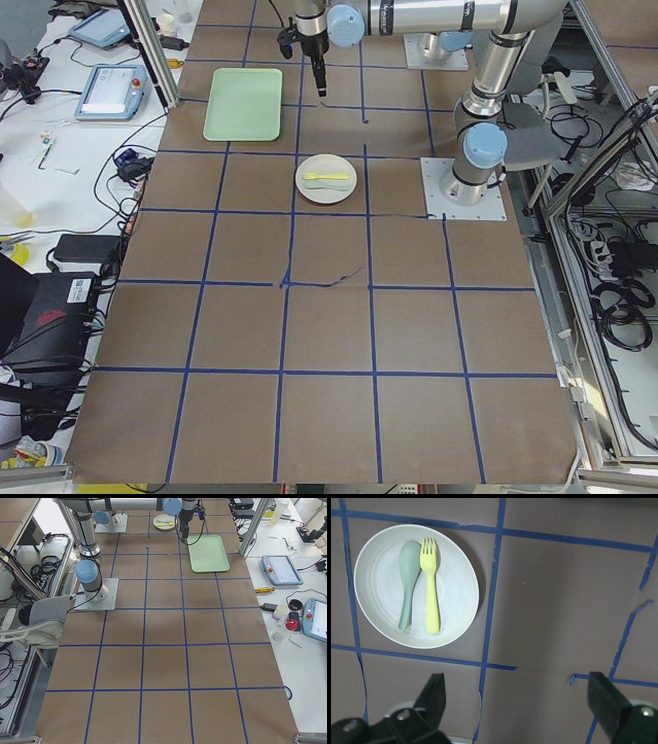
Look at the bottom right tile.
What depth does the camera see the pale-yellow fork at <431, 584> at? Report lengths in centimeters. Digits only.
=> 38.8
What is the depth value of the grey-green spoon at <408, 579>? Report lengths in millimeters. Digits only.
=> 381
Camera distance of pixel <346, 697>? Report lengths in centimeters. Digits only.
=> 49.2
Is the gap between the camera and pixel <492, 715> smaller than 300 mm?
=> No
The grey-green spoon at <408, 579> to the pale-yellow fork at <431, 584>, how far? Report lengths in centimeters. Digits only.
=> 3.6
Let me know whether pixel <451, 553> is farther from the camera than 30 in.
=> No
